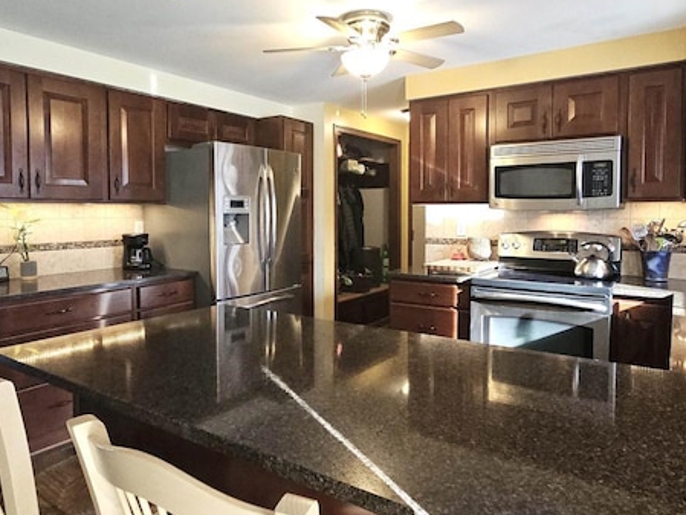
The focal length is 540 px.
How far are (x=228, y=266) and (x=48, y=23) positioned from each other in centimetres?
170

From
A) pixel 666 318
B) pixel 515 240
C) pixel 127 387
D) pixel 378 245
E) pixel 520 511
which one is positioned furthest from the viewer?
pixel 378 245

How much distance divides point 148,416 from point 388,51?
2086 millimetres

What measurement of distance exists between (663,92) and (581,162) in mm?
552

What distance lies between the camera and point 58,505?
1278 mm

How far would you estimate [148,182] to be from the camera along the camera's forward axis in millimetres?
3649

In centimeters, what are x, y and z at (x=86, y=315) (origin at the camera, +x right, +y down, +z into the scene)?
(-145, 33, 303)

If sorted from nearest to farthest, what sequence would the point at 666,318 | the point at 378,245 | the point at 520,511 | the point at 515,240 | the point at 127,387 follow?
the point at 520,511 < the point at 127,387 < the point at 666,318 < the point at 515,240 < the point at 378,245

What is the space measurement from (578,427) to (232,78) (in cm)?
354

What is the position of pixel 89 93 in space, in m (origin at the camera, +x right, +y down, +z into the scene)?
(-1.55, -1.00, 3.32)

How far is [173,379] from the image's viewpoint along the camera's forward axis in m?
1.21

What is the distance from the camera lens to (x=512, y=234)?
356 cm

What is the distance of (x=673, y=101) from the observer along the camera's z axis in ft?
9.79

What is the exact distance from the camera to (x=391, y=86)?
4.12m

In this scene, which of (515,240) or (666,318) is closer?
(666,318)

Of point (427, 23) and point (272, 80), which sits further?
point (272, 80)

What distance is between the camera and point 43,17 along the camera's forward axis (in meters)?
2.74

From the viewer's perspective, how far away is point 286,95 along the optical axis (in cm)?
438

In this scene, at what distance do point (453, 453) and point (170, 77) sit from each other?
3.58m

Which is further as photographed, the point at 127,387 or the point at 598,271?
the point at 598,271

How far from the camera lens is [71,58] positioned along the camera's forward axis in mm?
3196

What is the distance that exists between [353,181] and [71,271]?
10.4ft

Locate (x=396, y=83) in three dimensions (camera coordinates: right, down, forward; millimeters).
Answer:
(399, -1296, 4035)
